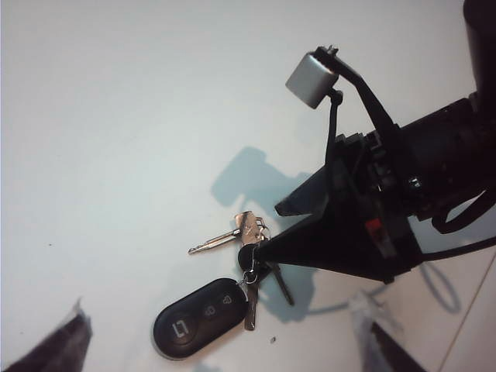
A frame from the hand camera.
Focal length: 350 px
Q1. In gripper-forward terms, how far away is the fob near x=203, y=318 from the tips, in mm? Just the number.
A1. 101

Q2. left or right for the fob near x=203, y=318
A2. left

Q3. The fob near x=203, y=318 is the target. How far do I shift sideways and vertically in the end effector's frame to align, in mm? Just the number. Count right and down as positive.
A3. [-26, 114]

